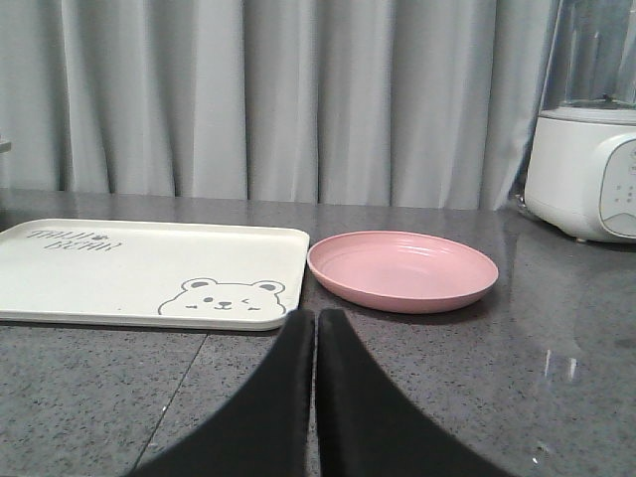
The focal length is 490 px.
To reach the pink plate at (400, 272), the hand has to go right.
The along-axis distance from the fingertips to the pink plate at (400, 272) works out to 0.392 metres.
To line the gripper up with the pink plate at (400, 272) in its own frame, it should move 0.099 metres right and 0.178 metres down.
